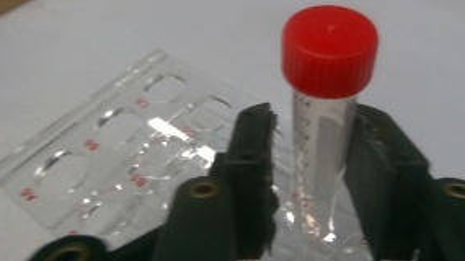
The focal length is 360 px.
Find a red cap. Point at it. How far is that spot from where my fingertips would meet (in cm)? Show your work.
Where the fingertips would meet: at (303, 136), depth ≈ 11.2 cm
Red cap: at (330, 33), depth ≈ 6.2 cm
Forward = object depth − fingertip depth = 6.2 − 11.2 = -5.0 cm
Right of the fingertips ≈ 0.1 cm
Down from the fingertips ≈ -2.1 cm
Total distance = √(forward² + right² + down²) = √((-5.0)² + 0.1² + (-2.1)²) = 5.4 cm
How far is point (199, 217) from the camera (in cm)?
6.3
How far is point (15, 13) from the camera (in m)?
0.306
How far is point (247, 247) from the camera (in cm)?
7.9
